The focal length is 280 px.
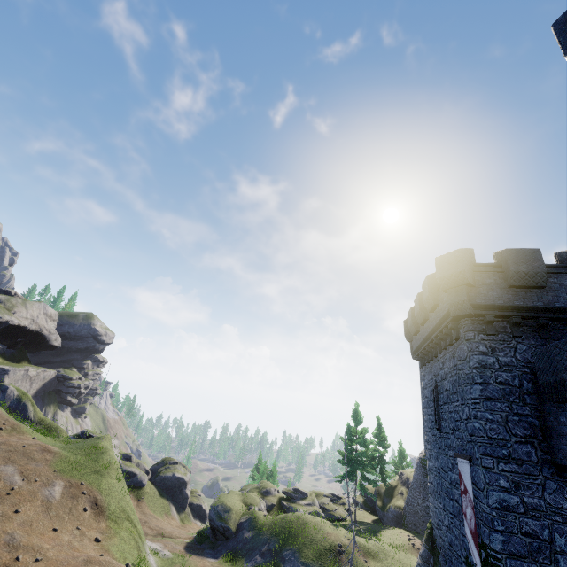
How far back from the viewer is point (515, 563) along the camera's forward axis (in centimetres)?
948

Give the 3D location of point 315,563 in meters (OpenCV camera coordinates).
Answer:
(2.11, 18.26, 18.52)

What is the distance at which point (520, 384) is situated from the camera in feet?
38.1

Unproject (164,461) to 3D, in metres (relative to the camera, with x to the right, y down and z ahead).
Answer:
(-17.02, 25.38, 40.50)

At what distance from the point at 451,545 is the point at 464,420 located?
674 cm

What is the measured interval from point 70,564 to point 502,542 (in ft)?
54.2

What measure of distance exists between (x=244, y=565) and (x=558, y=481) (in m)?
20.0

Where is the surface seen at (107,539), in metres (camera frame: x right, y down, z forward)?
(-9.35, 13.59, 15.08)

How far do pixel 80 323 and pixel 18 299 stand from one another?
57.1 feet

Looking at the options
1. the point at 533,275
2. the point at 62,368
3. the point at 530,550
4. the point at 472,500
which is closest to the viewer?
the point at 530,550

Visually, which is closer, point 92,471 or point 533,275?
point 533,275

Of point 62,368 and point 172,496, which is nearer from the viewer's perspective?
point 172,496

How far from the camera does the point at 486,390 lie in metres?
11.8

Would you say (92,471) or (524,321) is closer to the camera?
(524,321)

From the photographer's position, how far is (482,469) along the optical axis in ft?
35.9

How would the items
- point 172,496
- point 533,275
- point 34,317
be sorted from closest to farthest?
point 533,275 → point 172,496 → point 34,317

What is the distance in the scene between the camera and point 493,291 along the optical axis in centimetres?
1293

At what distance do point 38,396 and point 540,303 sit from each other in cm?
8283

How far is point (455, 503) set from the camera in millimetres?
13453

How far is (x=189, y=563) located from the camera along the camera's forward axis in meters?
20.5

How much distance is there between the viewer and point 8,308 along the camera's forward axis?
53.2 m

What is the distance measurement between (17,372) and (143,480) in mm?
36273

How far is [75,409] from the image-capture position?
7375 centimetres
